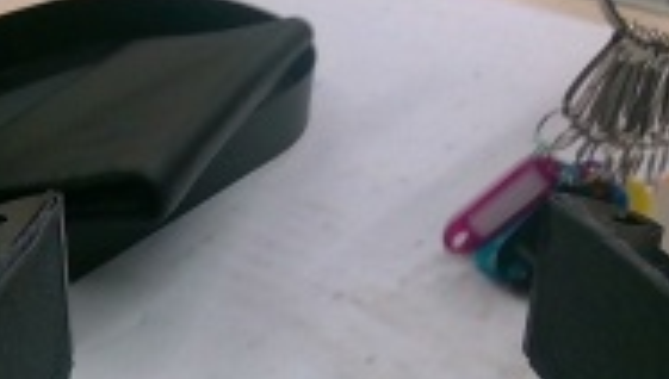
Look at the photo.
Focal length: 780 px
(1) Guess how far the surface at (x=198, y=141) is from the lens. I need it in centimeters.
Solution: Around 24.4 cm
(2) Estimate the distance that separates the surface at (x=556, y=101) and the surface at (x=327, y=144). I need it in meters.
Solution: Around 0.140 m
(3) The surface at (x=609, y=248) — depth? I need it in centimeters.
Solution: Around 9.2 cm
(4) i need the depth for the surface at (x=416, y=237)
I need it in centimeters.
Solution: Around 30.4 cm
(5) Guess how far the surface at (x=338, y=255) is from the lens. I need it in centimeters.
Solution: Around 28.6 cm
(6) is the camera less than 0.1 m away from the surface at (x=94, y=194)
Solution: No
